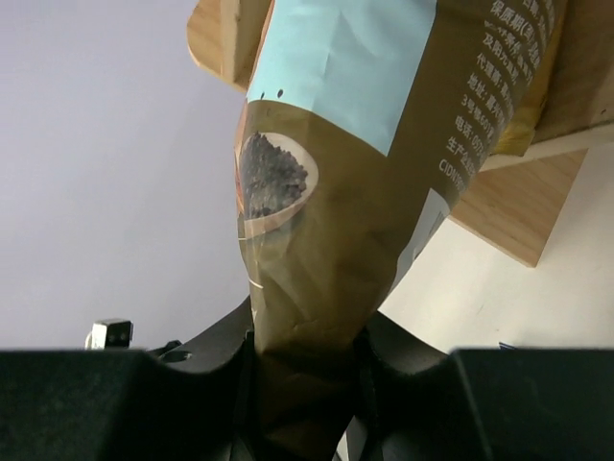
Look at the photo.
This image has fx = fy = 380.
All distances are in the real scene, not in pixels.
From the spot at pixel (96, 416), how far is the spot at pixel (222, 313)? 79.9 cm
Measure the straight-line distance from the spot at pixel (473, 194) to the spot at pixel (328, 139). 40.0 cm
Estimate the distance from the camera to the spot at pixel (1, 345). 70.8 cm
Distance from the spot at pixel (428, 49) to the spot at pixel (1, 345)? 91.1 cm
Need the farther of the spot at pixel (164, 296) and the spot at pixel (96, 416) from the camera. the spot at pixel (164, 296)
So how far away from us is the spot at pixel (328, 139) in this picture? 8.6 cm
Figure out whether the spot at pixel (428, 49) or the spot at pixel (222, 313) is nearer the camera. the spot at pixel (428, 49)
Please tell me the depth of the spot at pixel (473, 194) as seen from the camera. 43.9 cm
